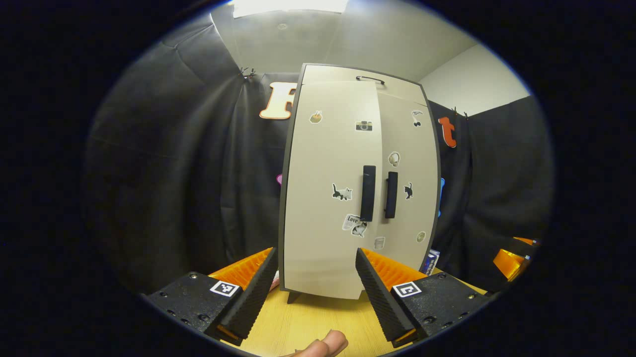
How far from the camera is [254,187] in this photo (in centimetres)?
78.0

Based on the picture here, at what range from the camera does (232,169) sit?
73.7 cm

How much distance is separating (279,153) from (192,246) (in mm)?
649

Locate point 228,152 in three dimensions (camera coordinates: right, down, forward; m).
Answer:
(-0.466, -0.167, 0.730)

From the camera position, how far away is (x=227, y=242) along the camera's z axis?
674 mm

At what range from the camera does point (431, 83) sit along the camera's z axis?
1.209 m

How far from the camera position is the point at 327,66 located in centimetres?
48.1

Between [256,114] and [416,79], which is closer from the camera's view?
[256,114]

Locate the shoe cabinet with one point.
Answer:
(357, 183)

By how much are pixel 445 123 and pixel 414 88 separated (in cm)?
41.0

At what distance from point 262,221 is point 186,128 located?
62.9 centimetres

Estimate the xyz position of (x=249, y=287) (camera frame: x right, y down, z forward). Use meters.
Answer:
(-0.043, 0.077, 0.071)

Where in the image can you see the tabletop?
[308,322]

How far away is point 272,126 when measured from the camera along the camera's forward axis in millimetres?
784

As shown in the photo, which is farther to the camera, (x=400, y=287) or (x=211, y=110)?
(x=211, y=110)

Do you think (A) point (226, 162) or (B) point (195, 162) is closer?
(B) point (195, 162)

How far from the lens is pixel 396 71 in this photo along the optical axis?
1.396m

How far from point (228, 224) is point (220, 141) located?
48.0 cm

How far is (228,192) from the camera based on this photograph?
0.710 metres
